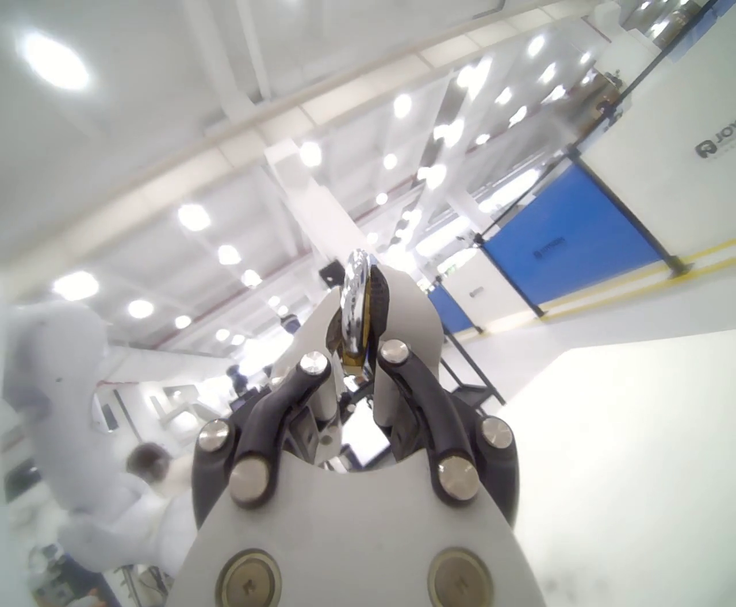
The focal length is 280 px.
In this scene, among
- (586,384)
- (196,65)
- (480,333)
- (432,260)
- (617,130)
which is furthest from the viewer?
(432,260)

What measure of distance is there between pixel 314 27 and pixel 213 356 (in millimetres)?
6056

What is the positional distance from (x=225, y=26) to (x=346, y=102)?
3.949ft

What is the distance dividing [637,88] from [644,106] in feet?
0.36

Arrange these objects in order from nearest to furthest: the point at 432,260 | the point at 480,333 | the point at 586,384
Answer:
the point at 586,384, the point at 480,333, the point at 432,260

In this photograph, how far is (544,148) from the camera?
539.7cm

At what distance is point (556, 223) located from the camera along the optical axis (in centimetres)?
237.4

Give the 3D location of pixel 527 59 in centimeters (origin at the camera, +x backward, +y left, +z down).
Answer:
(-382.6, -239.7, -346.0)

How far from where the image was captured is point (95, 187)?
8.116 feet

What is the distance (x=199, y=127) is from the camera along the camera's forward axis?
8.757 ft

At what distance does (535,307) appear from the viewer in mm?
3038

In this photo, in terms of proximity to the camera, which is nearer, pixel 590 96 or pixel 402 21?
pixel 402 21

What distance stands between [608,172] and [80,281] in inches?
190.92

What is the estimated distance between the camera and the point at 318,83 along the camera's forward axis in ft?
9.37

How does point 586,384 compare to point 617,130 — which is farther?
point 617,130

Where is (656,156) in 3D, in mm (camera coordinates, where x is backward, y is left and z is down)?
(-1524, -1763, -831)

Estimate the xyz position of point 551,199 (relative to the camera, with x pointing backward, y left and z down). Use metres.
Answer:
(-2.280, -1.573, -0.796)

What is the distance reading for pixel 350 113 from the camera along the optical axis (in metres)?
2.82

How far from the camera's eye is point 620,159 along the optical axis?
170.4 cm

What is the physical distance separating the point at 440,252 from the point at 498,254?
8.458 feet

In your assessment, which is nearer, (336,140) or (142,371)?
(336,140)

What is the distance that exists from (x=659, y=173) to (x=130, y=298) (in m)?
5.34

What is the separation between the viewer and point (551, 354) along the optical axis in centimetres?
217.9
